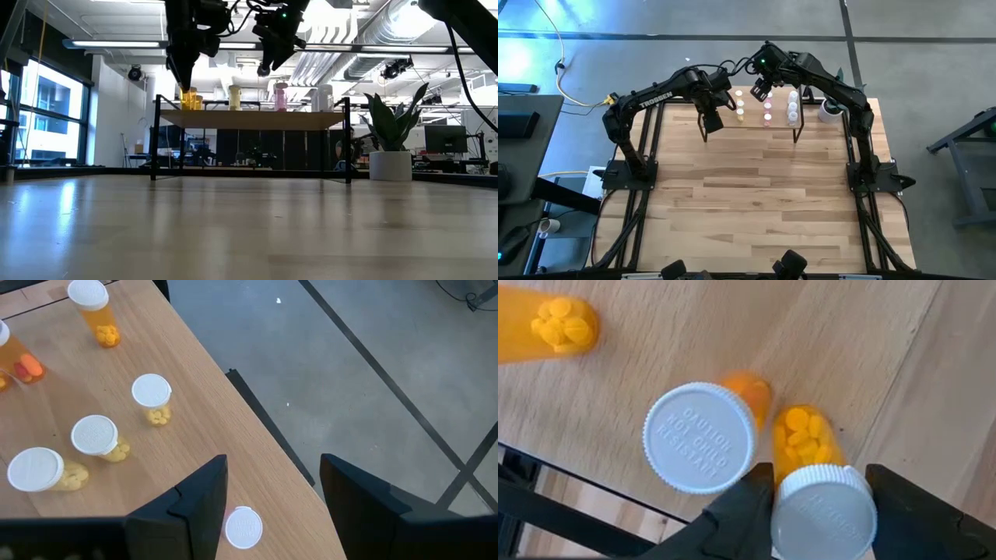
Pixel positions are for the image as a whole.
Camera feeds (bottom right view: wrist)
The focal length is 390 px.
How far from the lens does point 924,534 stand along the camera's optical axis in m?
0.067

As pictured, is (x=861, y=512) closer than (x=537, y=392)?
Yes

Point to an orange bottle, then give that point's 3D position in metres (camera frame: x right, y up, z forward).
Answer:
(813, 456), at (0.018, -0.010, 0.106)

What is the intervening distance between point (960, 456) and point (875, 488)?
0.236 meters

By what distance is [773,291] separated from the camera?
0.140 meters

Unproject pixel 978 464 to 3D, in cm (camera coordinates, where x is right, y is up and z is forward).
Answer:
(18.0, -3.5, 28.4)

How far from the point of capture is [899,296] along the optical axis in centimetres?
13.3

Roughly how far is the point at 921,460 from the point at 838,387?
184mm

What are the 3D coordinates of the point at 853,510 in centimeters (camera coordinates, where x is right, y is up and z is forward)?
(2.5, -2.1, 8.7)

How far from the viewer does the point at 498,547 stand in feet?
1.144

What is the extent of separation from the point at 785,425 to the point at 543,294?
0.096 m

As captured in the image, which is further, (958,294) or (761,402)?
(958,294)

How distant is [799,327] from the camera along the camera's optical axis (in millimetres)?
141

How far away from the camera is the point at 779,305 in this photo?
141 mm

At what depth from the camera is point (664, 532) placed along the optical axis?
1.116ft

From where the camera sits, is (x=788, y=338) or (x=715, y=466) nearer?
(x=715, y=466)

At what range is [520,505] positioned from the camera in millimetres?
138
